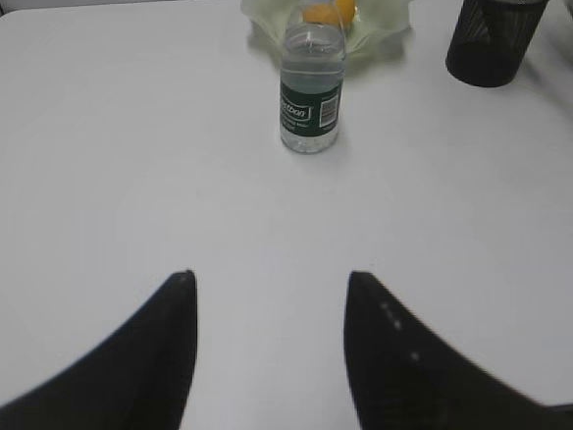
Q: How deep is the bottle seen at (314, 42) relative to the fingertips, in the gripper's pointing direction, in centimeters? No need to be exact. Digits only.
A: 31
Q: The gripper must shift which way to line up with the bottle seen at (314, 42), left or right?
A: right
